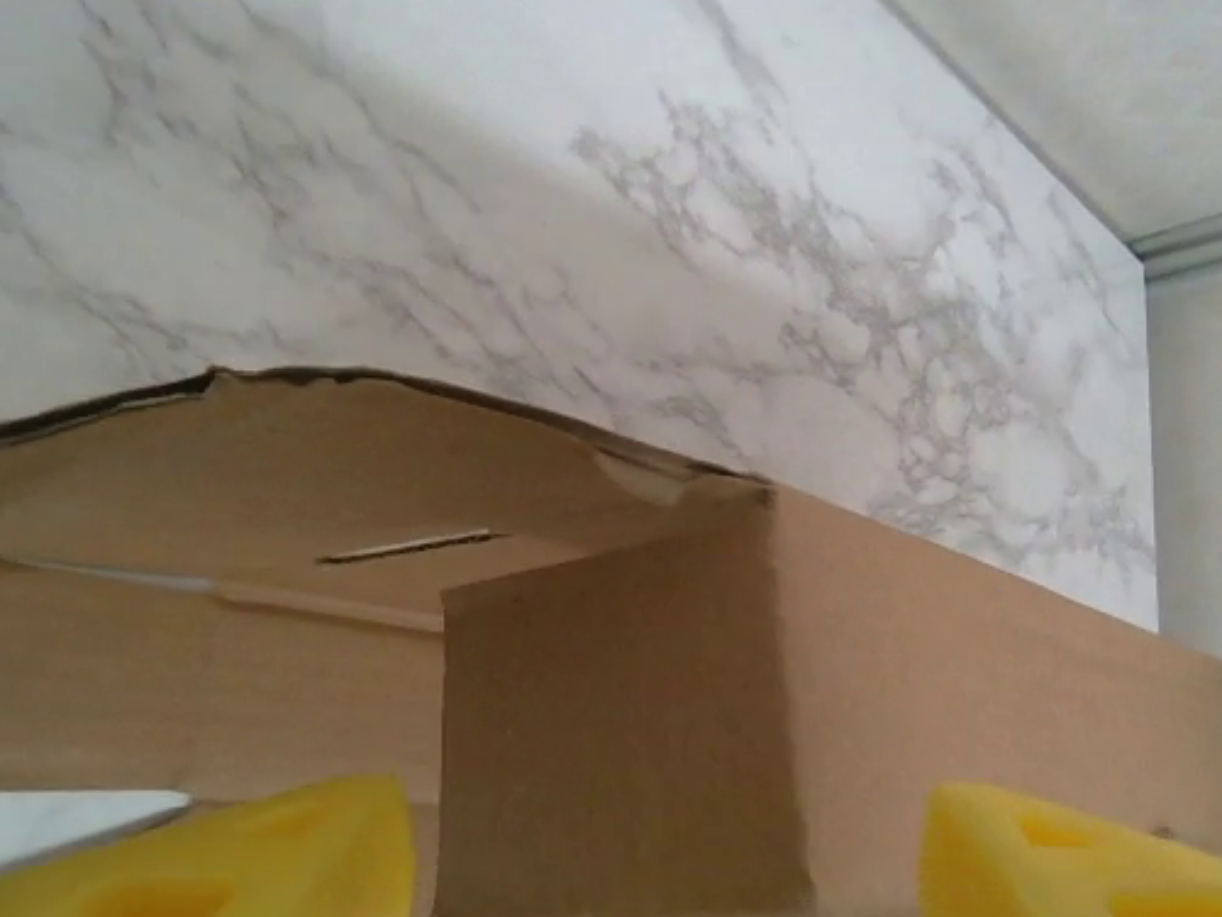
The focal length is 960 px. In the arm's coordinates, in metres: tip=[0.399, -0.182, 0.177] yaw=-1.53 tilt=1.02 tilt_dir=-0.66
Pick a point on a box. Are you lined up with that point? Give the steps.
Box: at (681, 691)
Going straight down, the gripper lands at: (542, 812)
Offset right in the image ≈ 0.009 m
Offset up in the image ≈ 0.014 m
Image right, in the arm's axes = (cos(yaw), sin(yaw)) = (cos(-1.53), sin(-1.53)) = (0.041, -0.999)
Image up, in the arm's axes = (-sin(yaw), cos(yaw)) = (0.999, 0.041)
Move = offset right × image right + offset up × image up = 0.009 × (0.041, -0.999) + 0.014 × (0.999, 0.041) = (0.014, -0.008) m
Goal = tip + move = (0.399, -0.182) + (0.014, -0.008) = (0.413, -0.190) m
Length of the move = √(0.014² + (-0.008)²) = 0.016 m
Lined up (within 0.02 m)? 0.016 < 0.02, so yes
